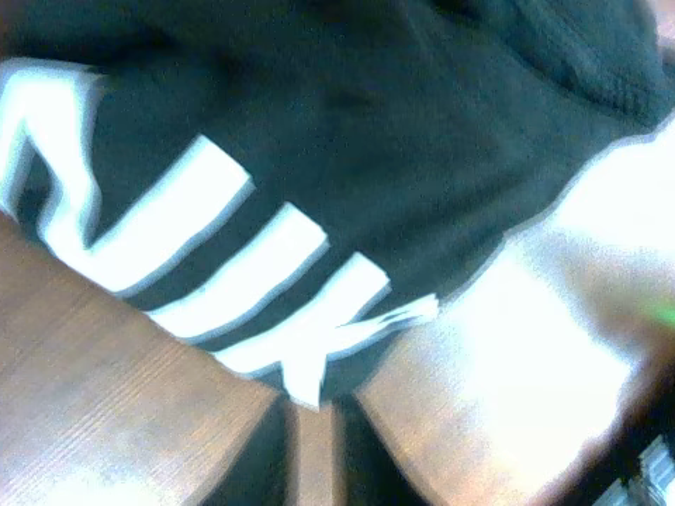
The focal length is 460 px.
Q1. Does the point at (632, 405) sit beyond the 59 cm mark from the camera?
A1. no

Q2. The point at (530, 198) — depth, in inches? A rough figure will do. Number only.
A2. 7

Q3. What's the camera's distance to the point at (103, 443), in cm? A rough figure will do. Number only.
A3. 20

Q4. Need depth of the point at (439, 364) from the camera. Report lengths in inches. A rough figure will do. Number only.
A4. 11

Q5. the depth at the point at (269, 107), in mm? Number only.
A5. 129

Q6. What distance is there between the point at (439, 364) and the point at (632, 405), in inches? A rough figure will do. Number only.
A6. 8

